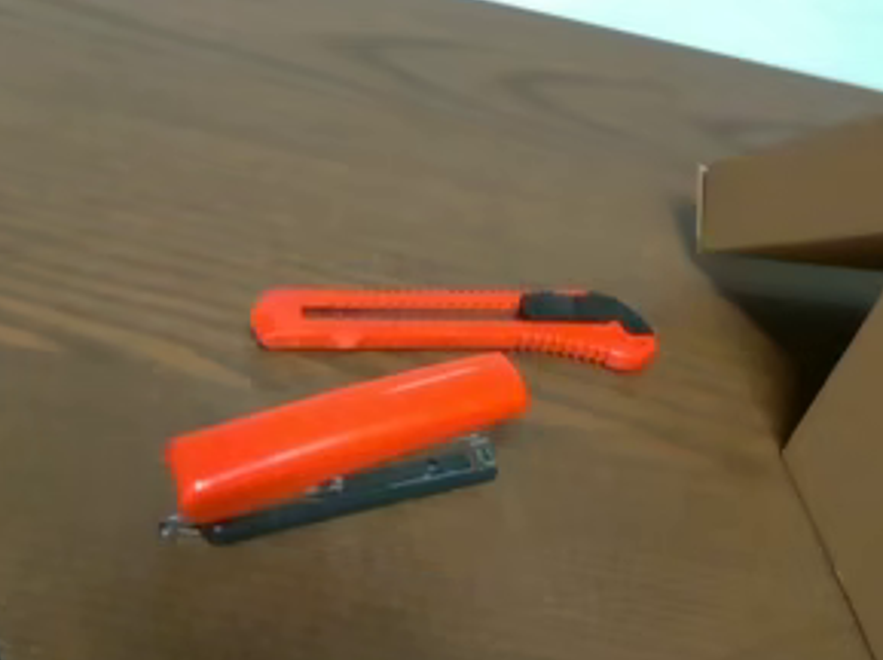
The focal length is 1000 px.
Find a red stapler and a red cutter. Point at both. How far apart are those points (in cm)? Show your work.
Red stapler: at (300, 465), depth ≈ 26.4 cm
Red cutter: at (572, 325), depth ≈ 36.1 cm
Difference across the image ≈ 9.1 cm
Depth difference = 36.1 - 26.4 = 9.7 cm
Total distance = √(difference across the image² + depth difference²) = √(9.1² + 9.7²) = 13.3 cm
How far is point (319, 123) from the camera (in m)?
0.449
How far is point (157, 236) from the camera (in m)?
0.366
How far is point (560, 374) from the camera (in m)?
0.357
